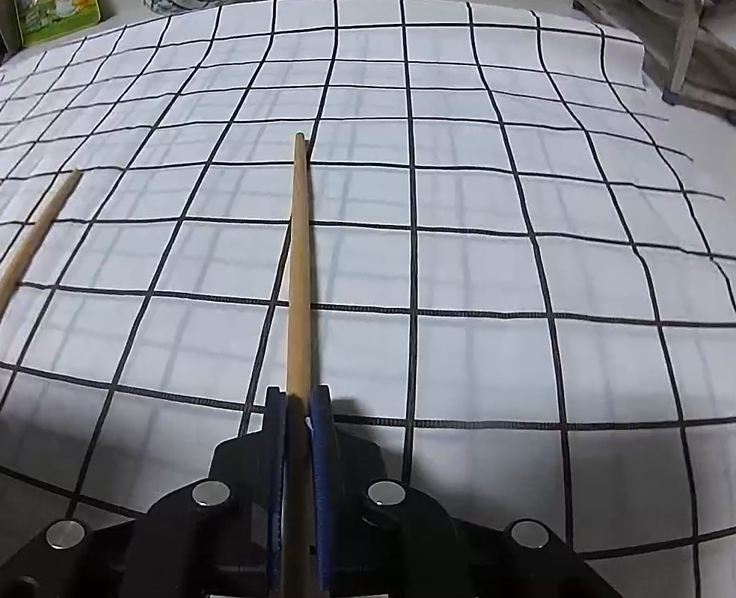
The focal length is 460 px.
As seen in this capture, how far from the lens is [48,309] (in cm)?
15.1

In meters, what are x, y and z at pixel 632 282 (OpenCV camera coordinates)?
(0.104, -0.006, 0.158)

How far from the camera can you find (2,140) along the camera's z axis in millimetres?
240

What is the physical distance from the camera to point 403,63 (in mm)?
268

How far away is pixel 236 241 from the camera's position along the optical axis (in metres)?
0.17

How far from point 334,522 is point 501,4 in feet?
1.58

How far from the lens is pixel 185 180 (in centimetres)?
19.5

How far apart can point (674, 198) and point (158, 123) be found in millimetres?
282

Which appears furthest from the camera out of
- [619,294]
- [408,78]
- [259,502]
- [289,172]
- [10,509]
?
[408,78]

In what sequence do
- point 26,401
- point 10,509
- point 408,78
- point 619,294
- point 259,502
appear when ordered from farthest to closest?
point 408,78
point 619,294
point 26,401
point 10,509
point 259,502

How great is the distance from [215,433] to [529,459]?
0.299ft

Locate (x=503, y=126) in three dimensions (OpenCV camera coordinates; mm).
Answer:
(72, -88, 220)

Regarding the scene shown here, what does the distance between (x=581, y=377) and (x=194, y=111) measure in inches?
9.31

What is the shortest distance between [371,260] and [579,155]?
0.13m

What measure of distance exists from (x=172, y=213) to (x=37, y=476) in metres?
0.12

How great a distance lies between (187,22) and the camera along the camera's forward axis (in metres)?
0.30

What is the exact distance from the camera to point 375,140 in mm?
212

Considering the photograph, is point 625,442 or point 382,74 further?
point 382,74

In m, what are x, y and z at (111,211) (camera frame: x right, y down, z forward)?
(-0.117, -0.041, 0.185)

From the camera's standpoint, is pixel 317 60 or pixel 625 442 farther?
pixel 317 60

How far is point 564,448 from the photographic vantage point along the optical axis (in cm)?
12.2

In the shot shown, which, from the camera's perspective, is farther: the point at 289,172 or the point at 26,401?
the point at 289,172

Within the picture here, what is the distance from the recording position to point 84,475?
0.11 m
